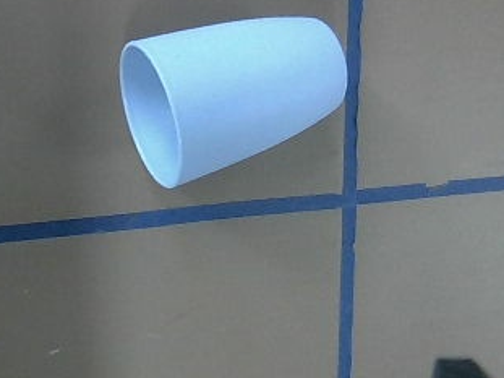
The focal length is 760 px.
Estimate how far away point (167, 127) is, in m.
0.415
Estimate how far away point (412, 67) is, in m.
0.468
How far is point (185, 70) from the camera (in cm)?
36.2
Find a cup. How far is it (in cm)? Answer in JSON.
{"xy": [219, 91], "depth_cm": 36.6}
